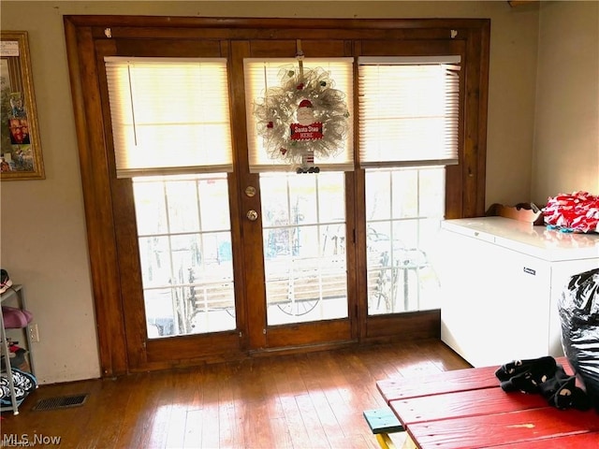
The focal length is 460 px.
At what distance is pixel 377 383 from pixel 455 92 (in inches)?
77.4

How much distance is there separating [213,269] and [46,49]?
1541 millimetres

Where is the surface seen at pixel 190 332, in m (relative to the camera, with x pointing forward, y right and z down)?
(2.95, -0.69, 0.69)

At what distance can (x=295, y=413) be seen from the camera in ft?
7.84

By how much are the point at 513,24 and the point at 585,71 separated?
1.85 feet

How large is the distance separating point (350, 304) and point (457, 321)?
0.68m

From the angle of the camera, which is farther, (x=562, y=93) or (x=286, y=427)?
(x=562, y=93)

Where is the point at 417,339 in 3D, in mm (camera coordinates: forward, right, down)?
(3215, 819, 793)

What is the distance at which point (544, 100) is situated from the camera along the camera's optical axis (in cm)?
298

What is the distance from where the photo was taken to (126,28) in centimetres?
258

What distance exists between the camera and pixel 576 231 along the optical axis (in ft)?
8.06

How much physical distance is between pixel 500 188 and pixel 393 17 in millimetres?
1315

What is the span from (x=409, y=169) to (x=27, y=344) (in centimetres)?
254

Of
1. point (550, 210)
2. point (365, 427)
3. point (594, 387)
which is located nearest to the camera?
point (594, 387)

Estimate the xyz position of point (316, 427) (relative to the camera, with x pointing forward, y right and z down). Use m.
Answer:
(2.26, 0.08, 0.99)

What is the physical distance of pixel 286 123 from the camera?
274 cm

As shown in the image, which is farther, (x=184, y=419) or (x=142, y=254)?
(x=142, y=254)

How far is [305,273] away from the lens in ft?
9.91

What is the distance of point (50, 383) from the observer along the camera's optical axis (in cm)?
276

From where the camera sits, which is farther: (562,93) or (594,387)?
(562,93)

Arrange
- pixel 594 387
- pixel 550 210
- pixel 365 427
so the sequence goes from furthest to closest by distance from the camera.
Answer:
pixel 550 210
pixel 365 427
pixel 594 387

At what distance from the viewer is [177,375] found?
112 inches

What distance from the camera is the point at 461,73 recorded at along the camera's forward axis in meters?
2.95
